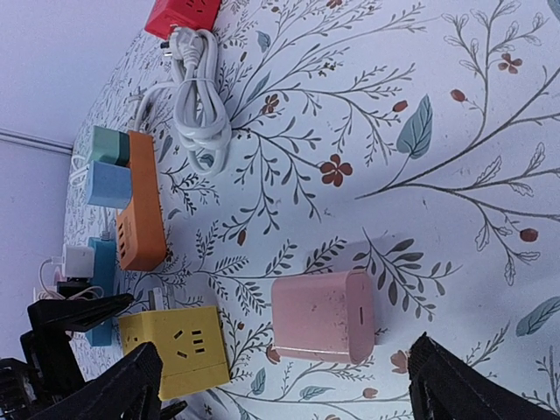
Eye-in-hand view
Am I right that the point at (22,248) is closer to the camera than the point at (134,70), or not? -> No.
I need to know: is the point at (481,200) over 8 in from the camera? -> No.
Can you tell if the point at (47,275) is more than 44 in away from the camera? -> No.
